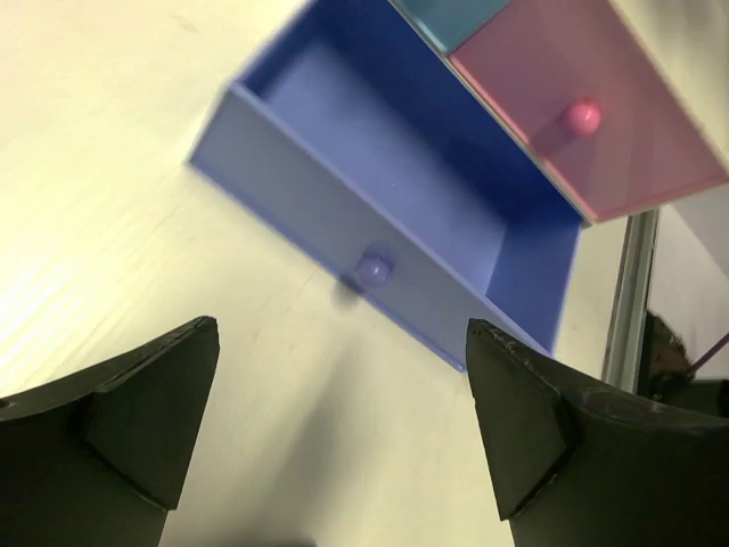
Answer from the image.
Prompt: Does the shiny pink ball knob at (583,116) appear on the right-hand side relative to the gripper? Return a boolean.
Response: true

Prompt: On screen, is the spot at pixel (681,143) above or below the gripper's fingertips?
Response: In the image, the spot at pixel (681,143) is above the gripper's fingertips.

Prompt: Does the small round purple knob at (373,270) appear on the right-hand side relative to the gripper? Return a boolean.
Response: true

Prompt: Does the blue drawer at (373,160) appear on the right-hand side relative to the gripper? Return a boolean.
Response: true

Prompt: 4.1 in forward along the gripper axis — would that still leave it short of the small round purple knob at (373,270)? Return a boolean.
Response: false

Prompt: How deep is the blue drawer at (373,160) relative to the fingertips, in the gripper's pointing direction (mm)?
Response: Roughly 177 mm ahead of the tips.

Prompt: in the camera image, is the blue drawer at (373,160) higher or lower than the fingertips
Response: The blue drawer at (373,160) is higher in the camera image.

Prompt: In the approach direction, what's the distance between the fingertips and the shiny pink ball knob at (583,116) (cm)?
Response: 13.8 cm.

